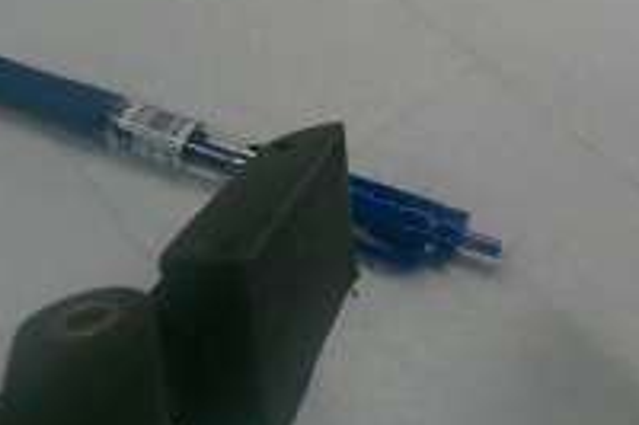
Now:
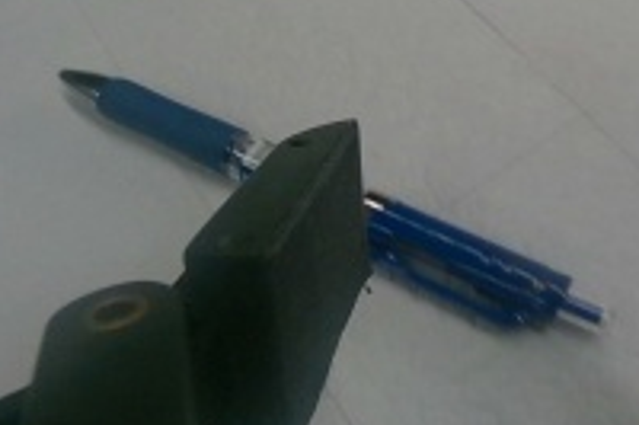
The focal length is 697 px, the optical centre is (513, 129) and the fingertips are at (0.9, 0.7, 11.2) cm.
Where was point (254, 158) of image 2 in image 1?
[133, 121]
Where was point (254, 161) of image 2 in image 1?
[135, 124]
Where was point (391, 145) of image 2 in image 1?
[283, 104]
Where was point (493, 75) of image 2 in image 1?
[387, 30]
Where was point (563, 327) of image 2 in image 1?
[463, 263]
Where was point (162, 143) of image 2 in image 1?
[32, 117]
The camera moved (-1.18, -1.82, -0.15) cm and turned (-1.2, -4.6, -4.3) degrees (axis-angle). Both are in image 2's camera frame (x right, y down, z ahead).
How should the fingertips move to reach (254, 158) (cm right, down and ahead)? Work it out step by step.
Match in image 1: (133, 121)
Lens distortion: small
Without the rotation = (133, 121) rotated by (1.2, 4.6, 4.3) degrees = (204, 82)
Parallax in y = 82 - 158 = -76 px
Pixels from centre = 82 - 129 = -47 px
Depth = (focal length · move down - pixels from centre · move ahead) / parallax = (697 · (-1.82) - (-47) · (-0.15)) / (-76) = (-1268.54 - 7.05) / (-76) = -1275.59 / (-76) = 16.8 cm
Right of the camera = (x - centre x) · depth / focal length = (254 - 513) · 16.8 / 697 = -6.2 cm
Down from the camera = (y - centre y) · depth / focal length = (158 - 129) · 16.8 / 697 = 0.7 cm
From the fingertips = (right, down, depth) - fingertips = (-6.2, 0.7, 16.8) - (0.9, 0.7, 11.2) = (-7.1, 0.0, 5.6) cm
Between the fingers? no
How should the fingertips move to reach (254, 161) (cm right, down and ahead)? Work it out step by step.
Match in image 1: (135, 124)
Lens distortion: small
Without the rotation = (135, 124) rotated by (1.2, 4.6, 4.3) degrees = (206, 85)
Parallax in y = 85 - 161 = -76 px
Pixels from centre = 85 - 129 = -44 px
Depth = (focal length · move down - pixels from centre · move ahead) / parallax = (697 · (-1.82) - (-44) · (-0.15)) / (-76) = (-1268.54 - 6.6) / (-76) = -1275.14 / (-76) = 16.8 cm
Right of the camera = (x - centre x) · depth / focal length = (254 - 513) · 16.8 / 697 = -6.2 cm
Down from the camera = (y - centre y) · depth / focal length = (161 - 129) · 16.8 / 697 = 0.8 cm
From the fingertips = (right, down, depth) - fingertips = (-6.2, 0.8, 16.8) - (0.9, 0.7, 11.2) = (-7.1, 0.1, 5.6) cm
Between the fingers? no
